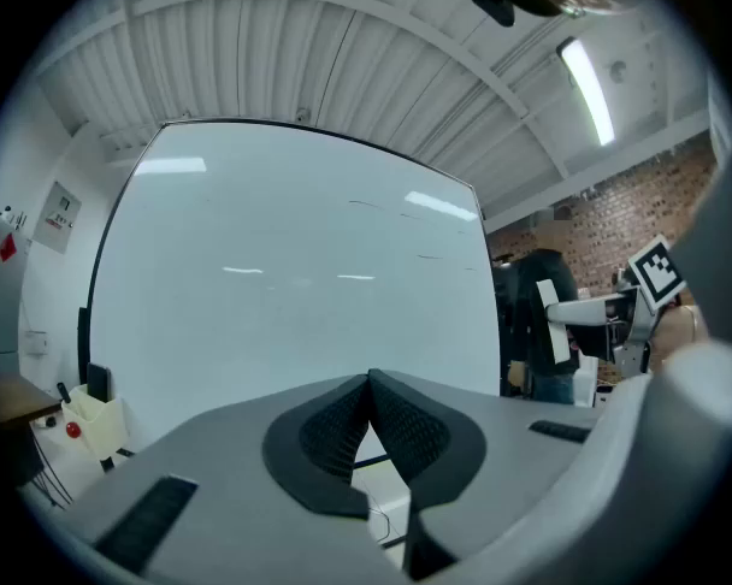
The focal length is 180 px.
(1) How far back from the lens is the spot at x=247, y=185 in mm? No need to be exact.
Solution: Approx. 323 mm.
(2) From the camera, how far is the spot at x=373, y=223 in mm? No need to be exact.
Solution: Approx. 425 mm.
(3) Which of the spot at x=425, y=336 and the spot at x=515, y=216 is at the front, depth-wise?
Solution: The spot at x=425, y=336.
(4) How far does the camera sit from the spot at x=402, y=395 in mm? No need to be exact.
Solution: Approx. 78 mm.
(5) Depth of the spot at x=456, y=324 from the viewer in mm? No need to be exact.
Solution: Approx. 466 mm.
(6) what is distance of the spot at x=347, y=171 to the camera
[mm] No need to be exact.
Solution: Approx. 428 mm.
